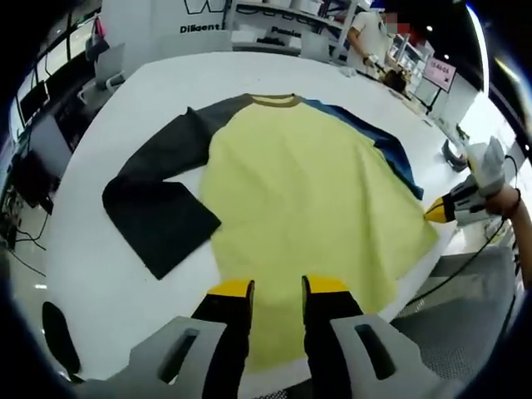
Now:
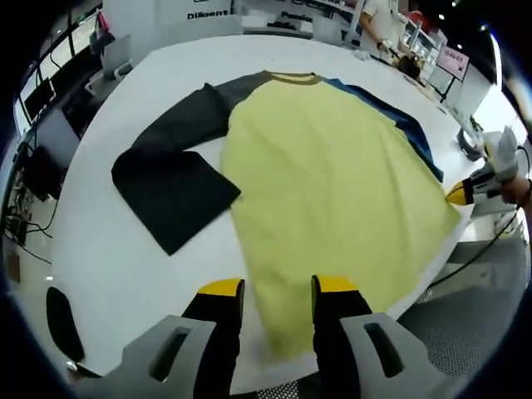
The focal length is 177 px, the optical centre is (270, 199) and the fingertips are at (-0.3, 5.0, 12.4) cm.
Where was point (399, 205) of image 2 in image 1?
[373, 228]
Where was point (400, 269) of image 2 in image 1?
[375, 288]
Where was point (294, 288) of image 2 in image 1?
[273, 306]
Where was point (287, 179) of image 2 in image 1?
[263, 207]
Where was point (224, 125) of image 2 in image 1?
[205, 152]
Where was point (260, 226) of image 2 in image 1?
[238, 254]
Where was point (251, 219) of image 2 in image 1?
[230, 247]
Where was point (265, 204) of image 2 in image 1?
[243, 234]
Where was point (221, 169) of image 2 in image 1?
[202, 198]
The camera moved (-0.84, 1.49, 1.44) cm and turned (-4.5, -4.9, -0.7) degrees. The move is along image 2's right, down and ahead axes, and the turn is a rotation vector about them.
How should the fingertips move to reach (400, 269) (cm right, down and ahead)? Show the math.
Match in image 1: (375, 288)
Lens distortion: too large to triangulate
Depth by eye ≈ 14.3 cm
Right of the camera ≈ 14.2 cm
Down from the camera ≈ 7.7 cm
From the fingertips = (right, down, depth) - fingertips = (14.2, 7.7, 14.3) - (-0.3, 5.0, 12.4) = (14.5, 2.7, 1.9) cm
Between the fingers? no
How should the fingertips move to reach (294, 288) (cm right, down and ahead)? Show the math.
Match in image 1: (273, 306)
Lens distortion: too large to triangulate
Depth by eye ≈ 13.1 cm
Right of the camera ≈ 2.0 cm
Down from the camera ≈ 7.2 cm
From the fingertips = (right, down, depth) - fingertips = (2.0, 7.2, 13.1) - (-0.3, 5.0, 12.4) = (2.3, 2.2, 0.7) cm
Between the fingers? no
